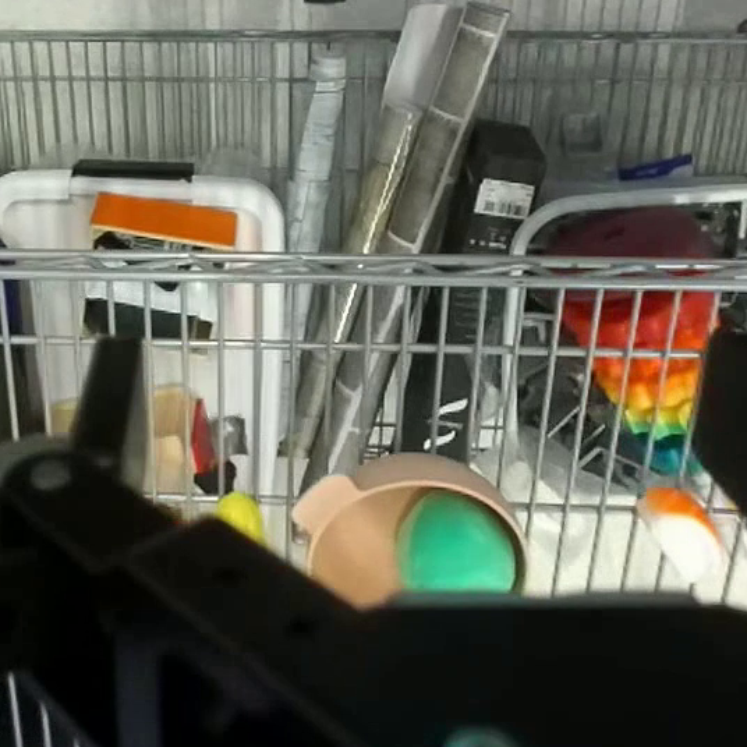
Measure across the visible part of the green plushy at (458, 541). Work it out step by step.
True span ≈ 6.4 cm
Opposite edges: (397, 541), (512, 541)
Span in the image = 512 - 397 = 115 px
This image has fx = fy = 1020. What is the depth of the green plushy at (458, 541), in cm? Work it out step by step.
Depth = focal length · true span / span in the image = 1020 · 6.4 / 115 = 56.8 cm
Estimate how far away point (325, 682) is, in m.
0.07
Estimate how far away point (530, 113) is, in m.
1.18
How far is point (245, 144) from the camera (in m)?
1.22
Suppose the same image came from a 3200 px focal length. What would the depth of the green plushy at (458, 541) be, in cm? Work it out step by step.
Depth = focal length · true span / span in the image = 3200 · 6.4 / 115 = 178.1 cm
